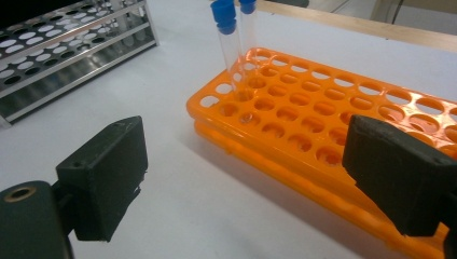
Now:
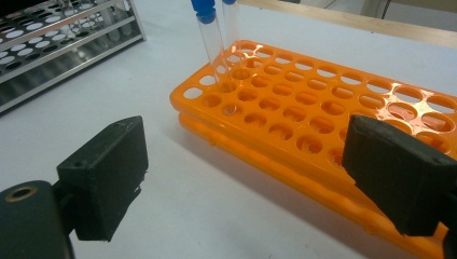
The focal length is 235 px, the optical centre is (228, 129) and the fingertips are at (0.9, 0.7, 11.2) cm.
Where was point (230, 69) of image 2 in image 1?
[246, 78]
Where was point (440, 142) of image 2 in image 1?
out of view
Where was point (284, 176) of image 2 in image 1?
[300, 186]
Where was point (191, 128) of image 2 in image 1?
[206, 136]
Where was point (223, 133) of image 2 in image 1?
[239, 142]
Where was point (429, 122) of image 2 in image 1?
[452, 135]
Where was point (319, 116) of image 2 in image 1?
[338, 127]
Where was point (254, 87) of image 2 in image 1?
[271, 97]
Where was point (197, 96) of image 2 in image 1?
[213, 104]
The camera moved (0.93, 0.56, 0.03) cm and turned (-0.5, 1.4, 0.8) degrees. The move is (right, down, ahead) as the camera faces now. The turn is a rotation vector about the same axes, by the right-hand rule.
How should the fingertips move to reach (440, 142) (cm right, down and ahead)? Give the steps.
In image 1: out of view, so can't triangulate
Depth by eye ≈ 16.0 cm
Right of the camera ≈ 14.6 cm
Down from the camera ≈ 0.9 cm
Offset = (right, down, depth) − fingertips = (14.6, 0.9, 16.0) − (0.9, 0.7, 11.2) = (13.7, 0.2, 4.8) cm
Would the fingertips close on that exact spot? no
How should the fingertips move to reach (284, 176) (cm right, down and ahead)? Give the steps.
In image 1: (300, 186)
Lens distortion: small, but the parallax is too slight for a reliable depth
Depth by eye ≈ 18.0 cm
Right of the camera = (x − centre x) × depth / focal length = (284 − 228) × 18.0 / 235 = 4.3 cm
Down from the camera = (y − centre y) × depth / focal length = (176 − 129) × 18.0 / 235 = 3.6 cm
Offset = (right, down, depth) − fingertips = (4.3, 3.6, 18.0) − (0.9, 0.7, 11.2) = (3.4, 2.9, 6.8) cm
Would the fingertips close on that exact spot? no
